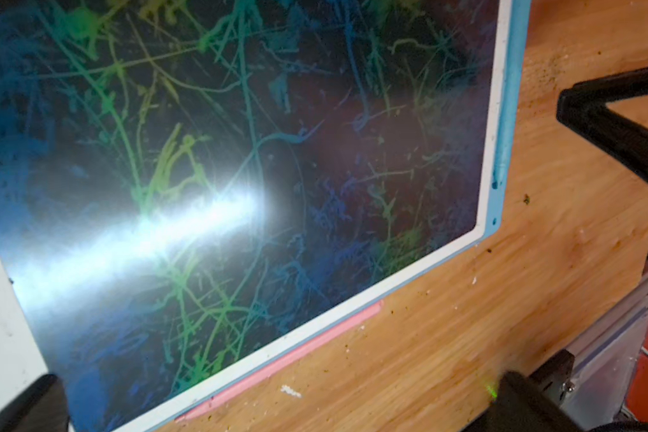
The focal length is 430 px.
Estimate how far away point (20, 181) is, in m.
0.131
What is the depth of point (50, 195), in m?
0.136
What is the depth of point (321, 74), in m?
0.173
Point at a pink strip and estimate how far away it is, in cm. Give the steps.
Pixel: (372, 309)
Opposite edges: (181, 421), (382, 304)
Span in the image = sqrt((382 - 181)^2 + (421 - 304)^2) = 233 px
Physical span: about 11.9 cm
Distance from the camera = focal length * physical span / span in the image = 430 * 11.9 / 233 = 22.0 cm
